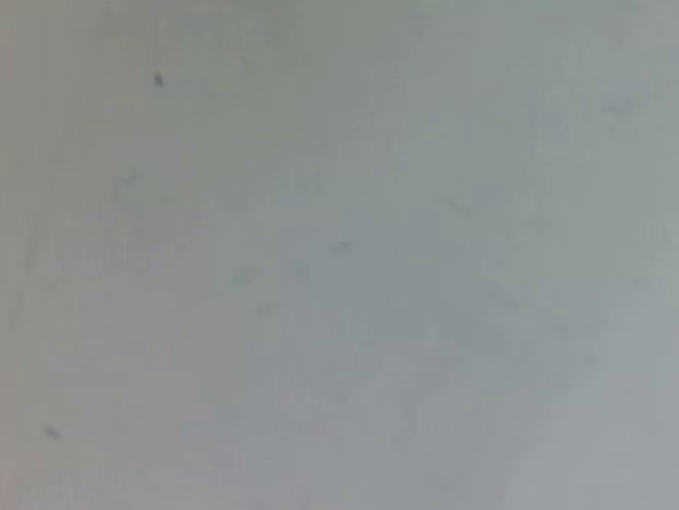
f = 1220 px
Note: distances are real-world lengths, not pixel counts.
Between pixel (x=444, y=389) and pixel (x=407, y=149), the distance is 5.6 cm.
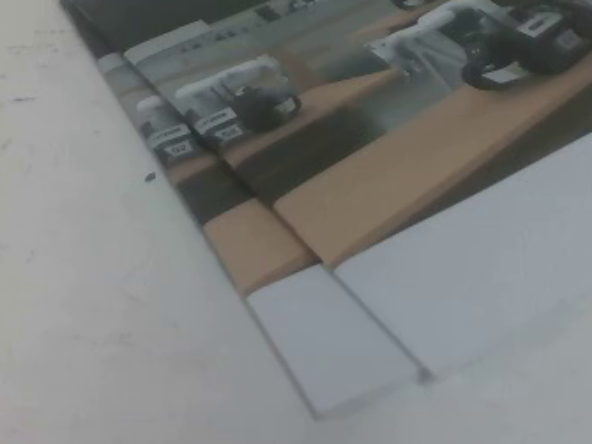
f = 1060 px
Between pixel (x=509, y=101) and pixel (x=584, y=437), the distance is 13.3 cm.
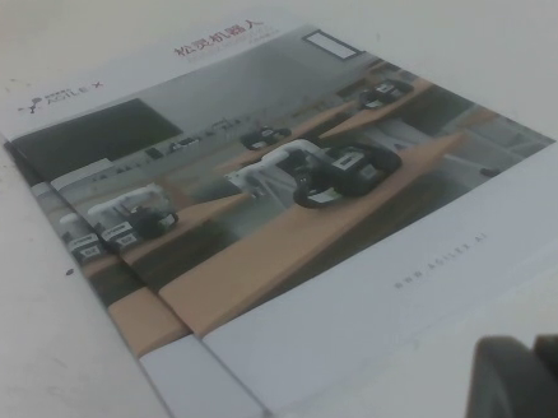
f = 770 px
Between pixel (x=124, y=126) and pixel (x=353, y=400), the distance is 23.0 cm.
